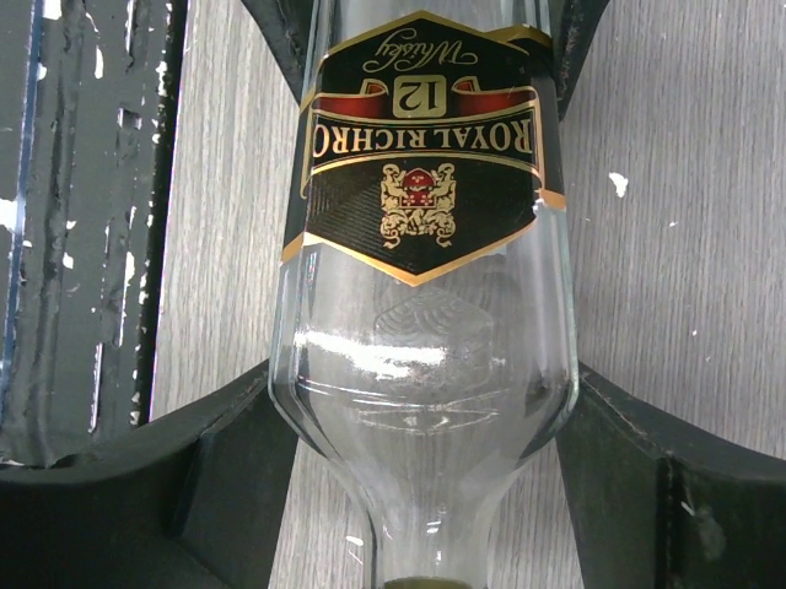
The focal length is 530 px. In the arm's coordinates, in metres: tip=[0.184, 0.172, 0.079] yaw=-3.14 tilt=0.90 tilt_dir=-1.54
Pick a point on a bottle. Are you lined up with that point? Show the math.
Bottle: at (425, 338)
Going straight down, the gripper lands at: (425, 365)
Error right in the image ≈ 0.002 m
Error up in the image ≈ 0.009 m
Image right, in the arm's axes = (cos(yaw), sin(yaw)) = (cos(-3.14), sin(-3.14)) = (-1.000, -0.002)
Image up, in the arm's axes = (-sin(yaw), cos(yaw)) = (0.002, -1.000)
Move = error right × image right + error up × image up = 0.002 × (-1.000, -0.002) + 0.009 × (0.002, -1.000) = (-0.002, -0.009) m
Goal = tip + move = (0.184, 0.172) + (-0.002, -0.009) = (0.182, 0.163) m
Distance to move = √((-0.002)² + (-0.009)²) = 0.009 m
Lined up (within 0.02 m)? 0.009 < 0.02, so yes
